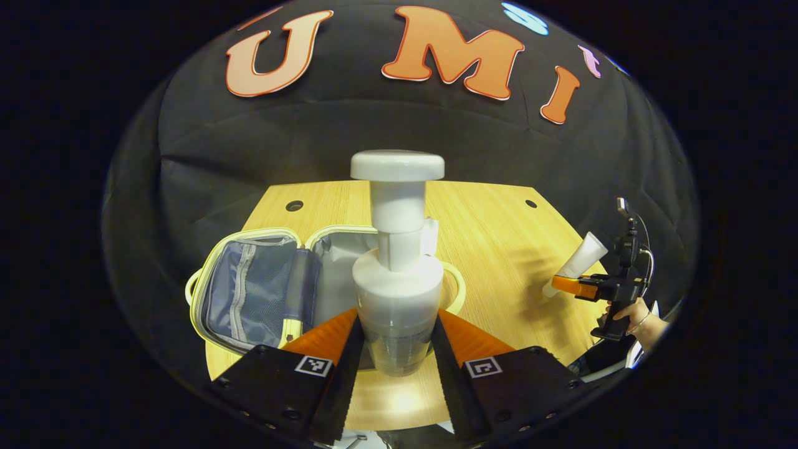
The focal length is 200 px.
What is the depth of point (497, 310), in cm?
33.4
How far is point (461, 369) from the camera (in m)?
0.07
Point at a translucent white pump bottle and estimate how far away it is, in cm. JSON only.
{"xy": [397, 273], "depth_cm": 9.3}
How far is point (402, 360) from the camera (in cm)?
11.8
